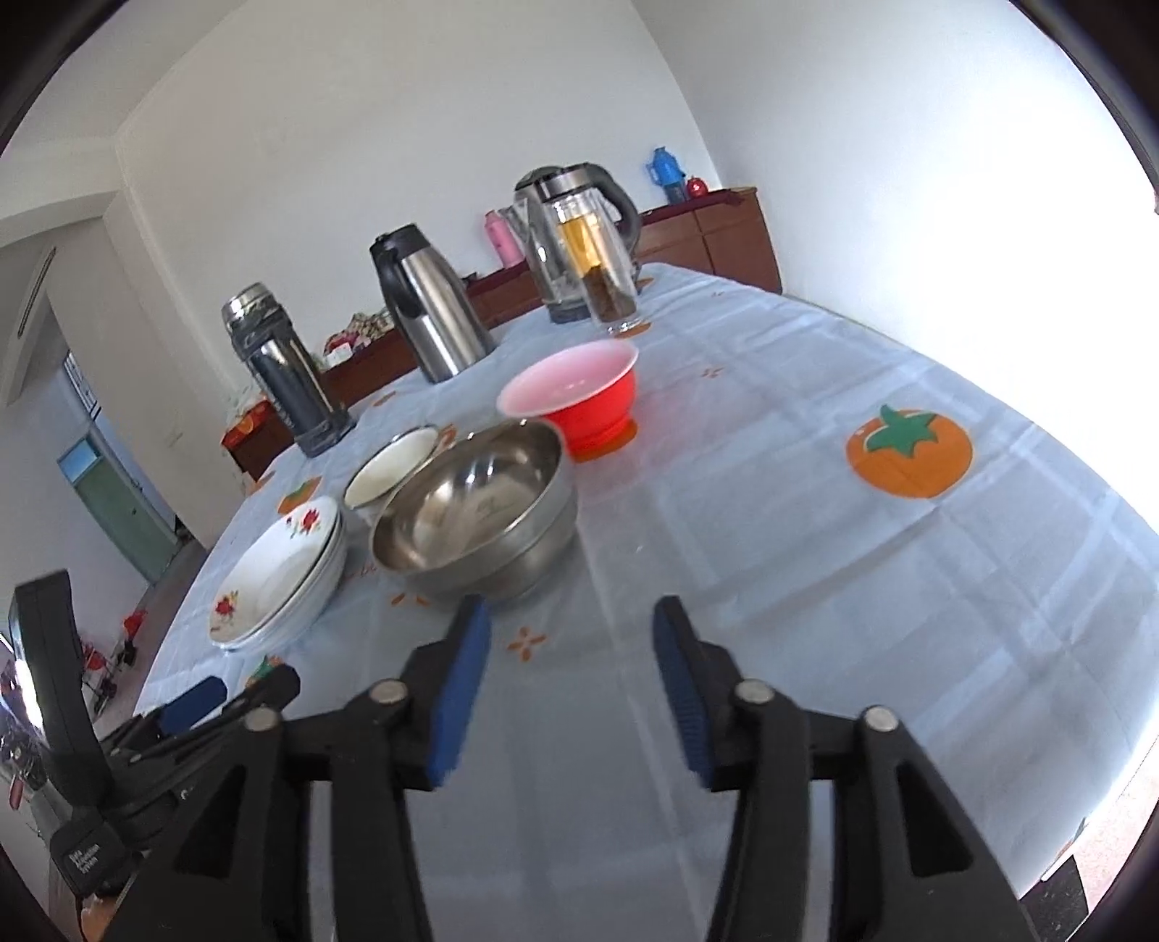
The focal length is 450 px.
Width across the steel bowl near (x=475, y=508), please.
Around 4.5 inches.

